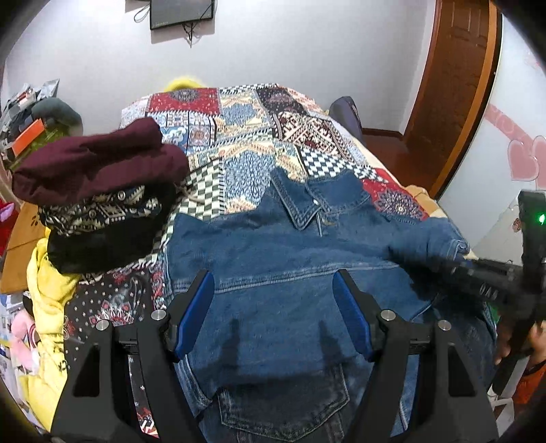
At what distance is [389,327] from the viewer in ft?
0.210

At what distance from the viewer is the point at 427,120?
1.423 metres

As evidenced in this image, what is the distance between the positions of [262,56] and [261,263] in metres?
1.424

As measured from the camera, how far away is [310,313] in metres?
0.193

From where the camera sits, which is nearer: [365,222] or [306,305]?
[306,305]

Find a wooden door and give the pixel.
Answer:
(454,85)

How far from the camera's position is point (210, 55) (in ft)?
3.254

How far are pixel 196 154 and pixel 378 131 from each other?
200.0 centimetres

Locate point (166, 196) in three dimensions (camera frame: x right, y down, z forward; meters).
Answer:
(-0.174, -0.038, 0.309)

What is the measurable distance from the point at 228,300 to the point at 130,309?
0.586 ft

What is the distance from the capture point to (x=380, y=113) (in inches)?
64.81

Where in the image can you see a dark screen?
[182, 13]

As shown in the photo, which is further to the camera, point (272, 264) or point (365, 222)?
point (365, 222)

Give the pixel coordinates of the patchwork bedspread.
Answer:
[246,136]

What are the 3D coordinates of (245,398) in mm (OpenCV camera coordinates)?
(-23, 146, 124)

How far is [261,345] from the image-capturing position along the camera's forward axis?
163 mm

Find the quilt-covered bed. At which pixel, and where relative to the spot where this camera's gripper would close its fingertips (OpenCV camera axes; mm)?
[238, 112], offset (-112, -381, 477)

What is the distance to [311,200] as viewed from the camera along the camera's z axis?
33.7 cm

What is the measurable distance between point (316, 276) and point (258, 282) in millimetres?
67

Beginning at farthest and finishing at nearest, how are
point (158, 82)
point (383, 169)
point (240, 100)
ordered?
point (158, 82) → point (240, 100) → point (383, 169)

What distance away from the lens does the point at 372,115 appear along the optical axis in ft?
5.420
